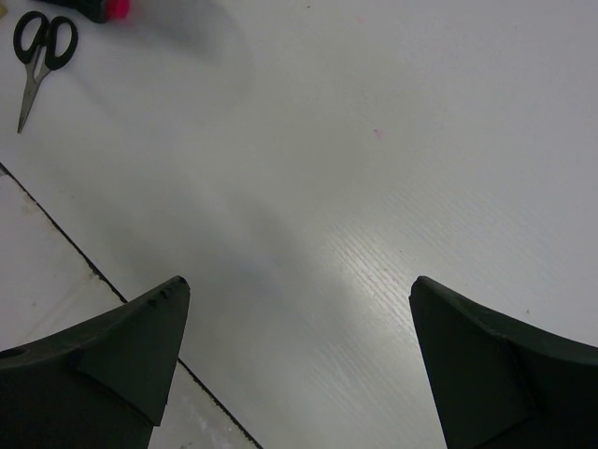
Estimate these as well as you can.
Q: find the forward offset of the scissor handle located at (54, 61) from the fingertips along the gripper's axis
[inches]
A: 10.4 inches.
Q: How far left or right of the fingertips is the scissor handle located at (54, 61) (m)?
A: Left 0.229 metres.
